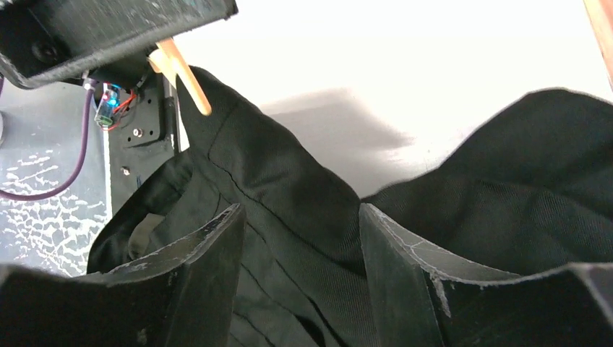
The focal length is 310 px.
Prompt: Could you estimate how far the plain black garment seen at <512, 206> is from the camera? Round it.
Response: The depth is 19 centimeters.

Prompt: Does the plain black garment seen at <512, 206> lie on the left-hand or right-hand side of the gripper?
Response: Confirmed: right.

